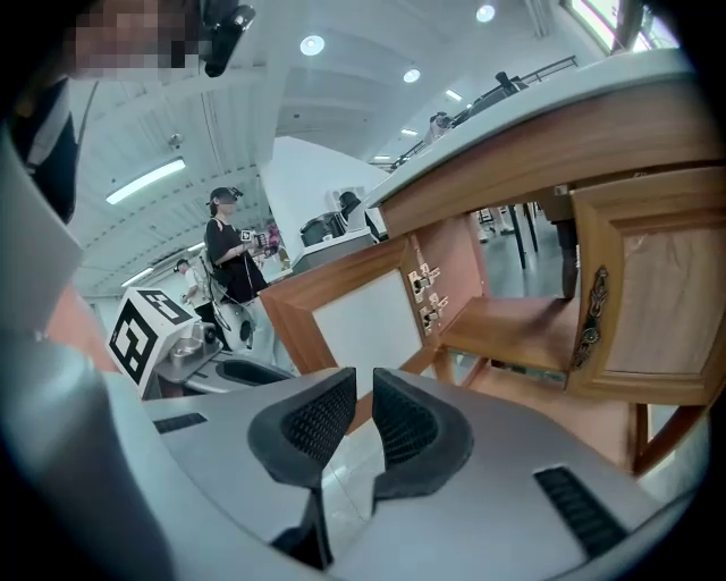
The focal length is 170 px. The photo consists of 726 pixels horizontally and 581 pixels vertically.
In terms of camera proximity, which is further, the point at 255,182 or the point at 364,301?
the point at 255,182

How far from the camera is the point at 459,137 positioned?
0.488 ft

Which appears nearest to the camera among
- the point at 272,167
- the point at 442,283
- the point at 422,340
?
the point at 422,340

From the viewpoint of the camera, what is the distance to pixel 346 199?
2107 millimetres

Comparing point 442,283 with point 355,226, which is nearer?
point 442,283

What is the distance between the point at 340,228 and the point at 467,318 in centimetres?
229.4

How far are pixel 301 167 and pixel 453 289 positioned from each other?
4.17 metres

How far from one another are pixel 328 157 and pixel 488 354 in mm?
4903

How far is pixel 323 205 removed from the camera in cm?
350.8

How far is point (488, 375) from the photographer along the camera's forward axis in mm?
488

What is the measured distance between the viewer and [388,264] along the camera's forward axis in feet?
0.98

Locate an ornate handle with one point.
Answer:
(589, 330)

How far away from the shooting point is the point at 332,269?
248mm

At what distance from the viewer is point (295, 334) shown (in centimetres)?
22.5

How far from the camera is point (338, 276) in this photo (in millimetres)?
252

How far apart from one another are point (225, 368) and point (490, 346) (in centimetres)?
43.2

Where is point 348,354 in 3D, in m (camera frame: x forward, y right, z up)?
(0.258, -0.024, -0.114)

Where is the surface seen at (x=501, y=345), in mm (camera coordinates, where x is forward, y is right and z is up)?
(276, 275, -126)
